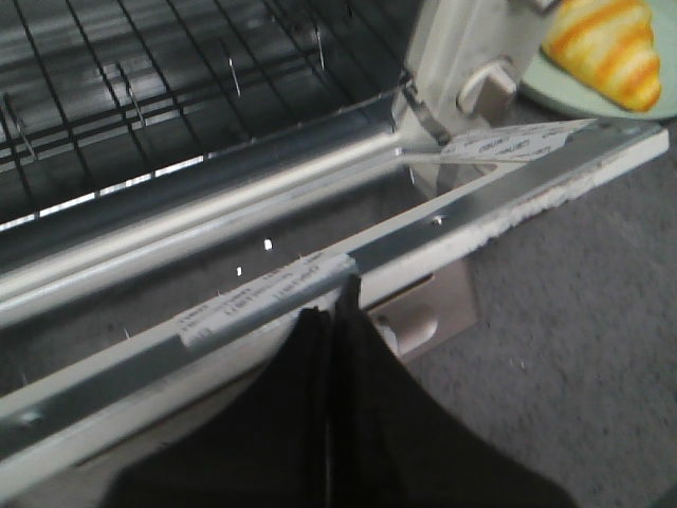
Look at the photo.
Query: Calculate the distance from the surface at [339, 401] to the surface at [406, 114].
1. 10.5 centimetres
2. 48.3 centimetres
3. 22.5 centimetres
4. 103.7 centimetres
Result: 3
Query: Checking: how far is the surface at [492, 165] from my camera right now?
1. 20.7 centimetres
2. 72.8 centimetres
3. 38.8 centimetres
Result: 1
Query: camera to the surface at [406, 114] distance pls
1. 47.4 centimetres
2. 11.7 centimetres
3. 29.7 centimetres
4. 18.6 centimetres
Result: 3
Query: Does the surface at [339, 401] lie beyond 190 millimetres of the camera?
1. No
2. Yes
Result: 1
